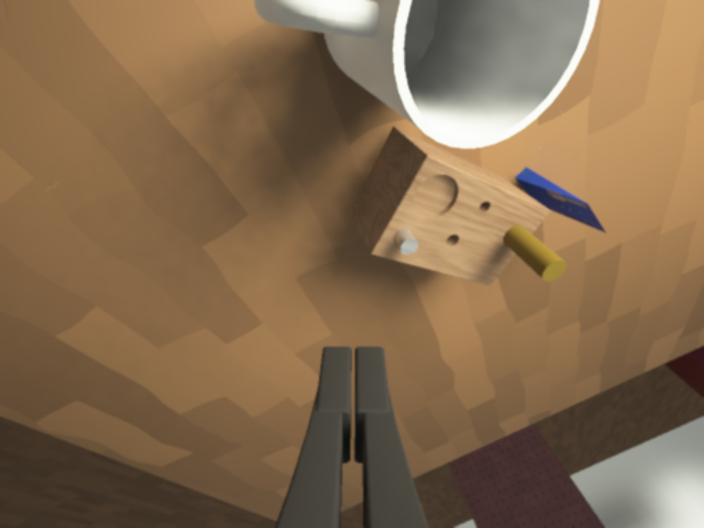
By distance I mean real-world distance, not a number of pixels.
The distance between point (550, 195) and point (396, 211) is 13.8 centimeters.
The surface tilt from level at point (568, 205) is 80 deg.
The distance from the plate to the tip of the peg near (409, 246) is 1.2 centimeters.
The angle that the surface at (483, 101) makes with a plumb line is 0 deg.
